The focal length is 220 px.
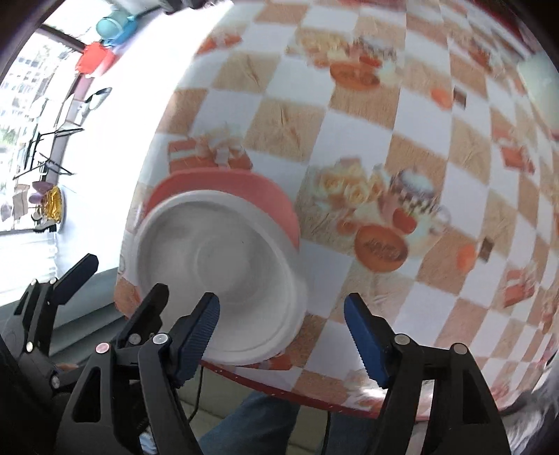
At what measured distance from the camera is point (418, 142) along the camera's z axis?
0.166 m

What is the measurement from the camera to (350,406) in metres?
0.193

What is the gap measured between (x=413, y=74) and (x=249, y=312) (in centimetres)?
30.2

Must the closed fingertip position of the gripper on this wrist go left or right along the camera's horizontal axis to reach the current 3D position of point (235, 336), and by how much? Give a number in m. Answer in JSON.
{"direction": "left", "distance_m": 0.038}

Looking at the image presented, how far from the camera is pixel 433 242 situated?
17.0 cm

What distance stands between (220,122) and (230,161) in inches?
1.90

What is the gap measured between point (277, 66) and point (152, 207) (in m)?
0.193

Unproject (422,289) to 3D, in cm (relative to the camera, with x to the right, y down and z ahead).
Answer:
(13.5, 4.8, 17.5)

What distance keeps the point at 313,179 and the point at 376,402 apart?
0.856 ft

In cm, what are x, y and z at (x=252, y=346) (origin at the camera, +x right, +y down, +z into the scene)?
(-2.2, 7.8, 14.5)

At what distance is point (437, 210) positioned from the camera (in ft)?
0.551

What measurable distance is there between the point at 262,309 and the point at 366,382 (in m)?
0.149

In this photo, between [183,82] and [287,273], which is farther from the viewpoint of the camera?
[183,82]

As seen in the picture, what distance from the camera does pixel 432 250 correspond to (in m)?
0.171

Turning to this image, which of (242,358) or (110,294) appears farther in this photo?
(110,294)

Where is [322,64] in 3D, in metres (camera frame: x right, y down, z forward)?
(0.043, -0.186, 0.174)

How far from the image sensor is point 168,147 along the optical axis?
205 millimetres

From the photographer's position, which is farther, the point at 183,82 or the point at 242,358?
the point at 183,82

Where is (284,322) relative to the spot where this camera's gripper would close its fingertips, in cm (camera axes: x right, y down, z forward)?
(0.0, 1.9, 1.0)

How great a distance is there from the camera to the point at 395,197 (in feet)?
0.573

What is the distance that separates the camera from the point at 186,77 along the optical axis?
0.197m

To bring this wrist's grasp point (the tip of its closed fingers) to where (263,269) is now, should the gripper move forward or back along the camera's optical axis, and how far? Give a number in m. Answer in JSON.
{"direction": "forward", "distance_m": 0.045}

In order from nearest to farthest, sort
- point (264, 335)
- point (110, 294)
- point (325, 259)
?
point (264, 335)
point (325, 259)
point (110, 294)

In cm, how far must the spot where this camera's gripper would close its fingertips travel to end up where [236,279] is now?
6.7

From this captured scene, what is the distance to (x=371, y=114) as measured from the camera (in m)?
0.172

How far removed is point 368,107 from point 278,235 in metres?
0.157

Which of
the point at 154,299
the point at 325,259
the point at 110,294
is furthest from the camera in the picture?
the point at 110,294
